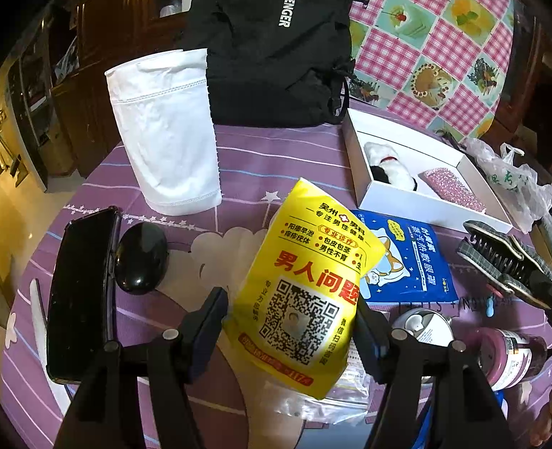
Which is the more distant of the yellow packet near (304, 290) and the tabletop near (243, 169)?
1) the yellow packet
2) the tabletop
2

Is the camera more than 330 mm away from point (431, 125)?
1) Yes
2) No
1

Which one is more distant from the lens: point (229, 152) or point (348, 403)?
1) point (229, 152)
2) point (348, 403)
1

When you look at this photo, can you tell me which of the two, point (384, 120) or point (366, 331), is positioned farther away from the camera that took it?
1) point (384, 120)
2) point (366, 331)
1

